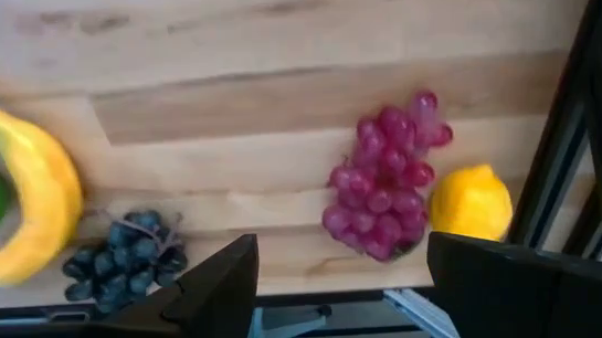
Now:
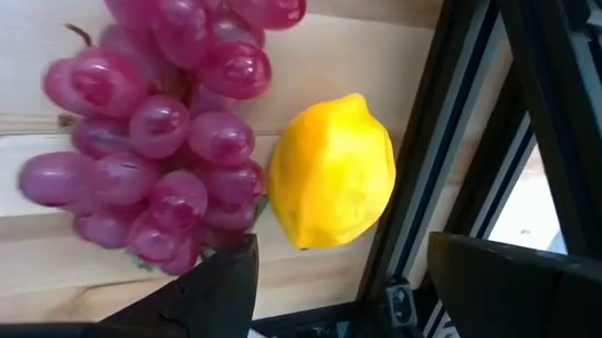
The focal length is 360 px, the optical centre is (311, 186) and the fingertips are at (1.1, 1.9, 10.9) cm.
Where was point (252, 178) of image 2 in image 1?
[422, 218]
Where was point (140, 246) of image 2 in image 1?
[369, 249]
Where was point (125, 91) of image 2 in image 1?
[368, 188]
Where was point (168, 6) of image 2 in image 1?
[389, 158]
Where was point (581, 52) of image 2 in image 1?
out of view
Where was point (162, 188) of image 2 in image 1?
[380, 224]
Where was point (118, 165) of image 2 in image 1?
[363, 216]
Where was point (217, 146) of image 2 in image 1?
[406, 205]
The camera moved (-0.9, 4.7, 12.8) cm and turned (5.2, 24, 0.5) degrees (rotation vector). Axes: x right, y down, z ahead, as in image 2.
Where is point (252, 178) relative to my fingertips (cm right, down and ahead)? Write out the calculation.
Same point in image 1: (422, 218)
Lens distortion: small
Corrected for the turn = (422, 218) rotated by (-5.2, -24, -0.5) degrees = (268, 250)
Disparity in y = 250 - 178 = 72 px
Pixels from centre = 250 - 186 = 64 px
Depth = (focal length × move down - pixels from centre × move ahead) / disparity = (360 × 4.7 - 64 × 12.8) / 72 = (1692 - 819.2) / 72 = 872.8 / 72 = 12.1 cm
Right of the camera = (x - centre x) × depth / focal length = (252 - 311) × 12.1 / 360 = -2.0 cm
Down from the camera = (y - centre y) × depth / focal length = (178 - 186) × 12.1 / 360 = -0.3 cm
Offset = (right, down, depth) - fingertips = (-2.0, -0.3, 12.1) - (1.1, 1.9, 10.9) = (-3.1, -2.2, 1.2) cm
Between the fingers? no
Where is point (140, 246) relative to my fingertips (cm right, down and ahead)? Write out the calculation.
Same point in image 1: (369, 249)
Lens distortion: small
Corrected for the turn = (369, 249) rotated by (-5.2, -24, -0.5) degrees = (216, 286)
Disparity in x = 216 - 140 = 76 px
Pixels from centre = 216 - 311 = -95 px
Depth = (focal length × move right - pixels from centre × move ahead) / disparity = (360 × (-0.9) - (-95) × 12.8) / 76 = (-324 - (-1216)) / 76 = 892 / 76 = 11.7 cm
Right of the camera = (x - centre x) × depth / focal length = (140 - 311) × 11.7 / 360 = -5.6 cm
Down from the camera = (y - centre y) × depth / focal length = (246 - 186) × 11.7 / 360 = 1.9 cm
Offset = (right, down, depth) - fingertips = (-5.6, 1.9, 11.7) - (1.1, 1.9, 10.9) = (-6.7, 0.0, 0.8) cm
Between the fingers? no
